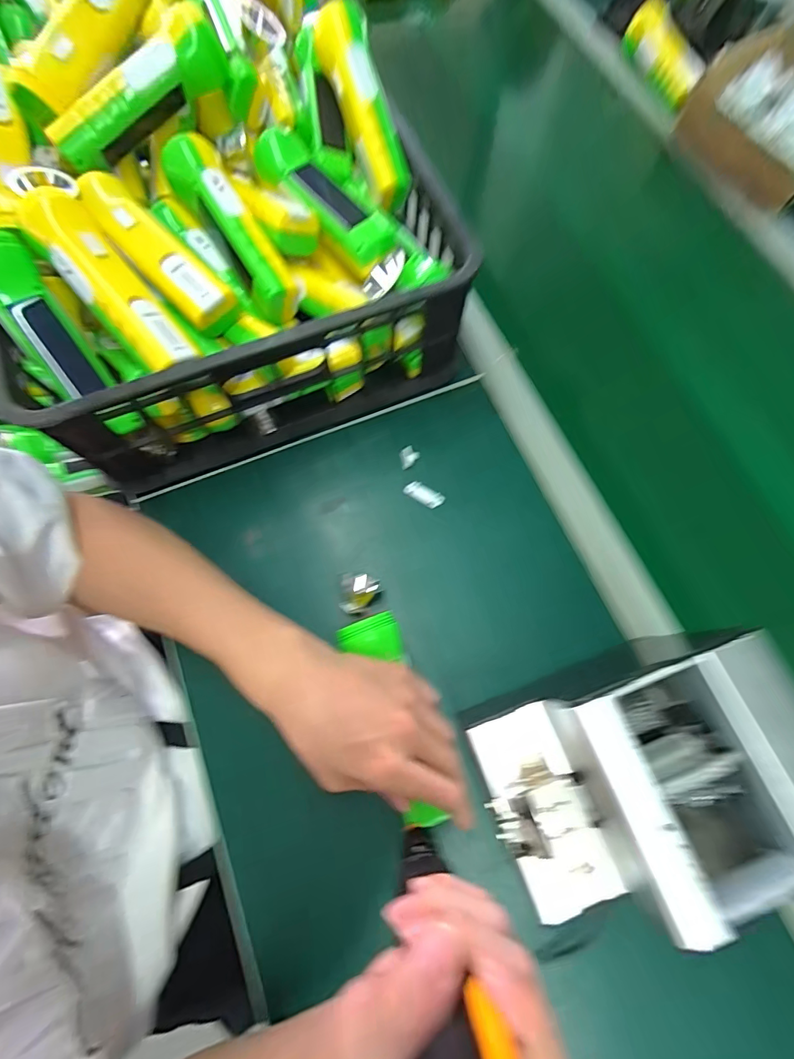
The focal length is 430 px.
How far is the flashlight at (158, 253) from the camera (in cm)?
36.1
